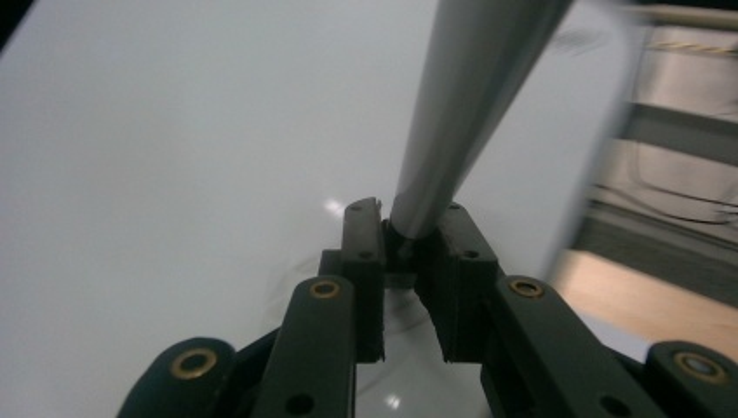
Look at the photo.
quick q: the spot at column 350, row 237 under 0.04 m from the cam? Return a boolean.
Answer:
false
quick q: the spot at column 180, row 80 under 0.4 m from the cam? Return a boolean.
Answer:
true
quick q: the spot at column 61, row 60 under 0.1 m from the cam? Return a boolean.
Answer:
false
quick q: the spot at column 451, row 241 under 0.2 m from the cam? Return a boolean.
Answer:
true
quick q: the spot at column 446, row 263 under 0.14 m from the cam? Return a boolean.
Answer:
true
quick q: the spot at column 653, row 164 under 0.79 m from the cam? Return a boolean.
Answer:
false
